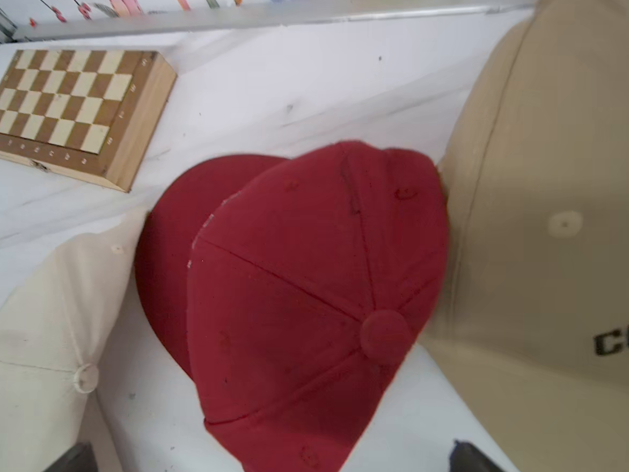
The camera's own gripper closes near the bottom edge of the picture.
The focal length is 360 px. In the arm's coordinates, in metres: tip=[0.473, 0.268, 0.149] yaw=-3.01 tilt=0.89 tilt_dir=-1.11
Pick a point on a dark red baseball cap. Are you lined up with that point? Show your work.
Dark red baseball cap: at (306, 289)
Spot straight below the gripper: (315, 451)
Offset right in the image: about 0.005 m (as if seen from straight overhead; perspective puts the point's pixel left of the landing spot)
Offset up in the image: about 0.051 m
Image right, in the arm's axes = (cos(yaw), sin(yaw)) = (cos(-3.01), sin(-3.01)) = (-0.991, -0.131)
Image up, in the arm's axes = (-sin(yaw), cos(yaw)) = (0.131, -0.991)
Move = offset right * image right + offset up * image up = 0.005 * (-0.991, -0.131) + 0.051 * (0.131, -0.991) = (0.002, -0.051) m
Target = tip + move = (0.473, 0.268) + (0.002, -0.051) = (0.475, 0.217) m
Length of the move = sqrt(0.002^2 + (-0.051)^2) = 0.051 m
Lined up (within 0.02 m)? 0.051 >= 0.02, so no
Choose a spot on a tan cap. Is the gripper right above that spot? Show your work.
Tan cap: at (610, 335)
Spot straight below the gripper: (315, 451)
Offset right in the image: about 0.102 m
Offset up in the image: about 0.036 m
Image right, in the arm's axes = (cos(yaw), sin(yaw)) = (cos(-3.01), sin(-3.01)) = (-0.991, -0.131)
Image up, in the arm's axes = (-sin(yaw), cos(yaw)) = (0.131, -0.991)
Move = offset right * image right + offset up * image up = 0.102 * (-0.991, -0.131) + 0.036 * (0.131, -0.991) = (-0.096, -0.049) m
Target = tip + move = (0.473, 0.268) + (-0.096, -0.049) = (0.377, 0.219) m
Length of the move = sqrt((-0.096)^2 + (-0.049)^2) = 0.108 m
Lined up (within 0.02 m)? 0.108 >= 0.02, so no
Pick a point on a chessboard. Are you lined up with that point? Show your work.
Chessboard: at (77, 105)
Spot straight below the gripper: (315, 451)
Offset right in the image: about -0.235 m
Offset up in the image: about 0.263 m
Image right, in the arm's axes = (cos(yaw), sin(yaw)) = (cos(-3.01), sin(-3.01)) = (-0.991, -0.131)
Image up, in the arm's axes = (-sin(yaw), cos(yaw)) = (0.131, -0.991)
Move = offset right * image right + offset up * image up = -0.235 * (-0.991, -0.131) + 0.263 * (0.131, -0.991) = (0.267, -0.230) m
Target = tip + move = (0.473, 0.268) + (0.267, -0.230) = (0.740, 0.038) m
Length of the move = sqrt(0.267^2 + (-0.230)^2) = 0.352 m
Lined up (within 0.02 m)? 0.352 >= 0.02, so no
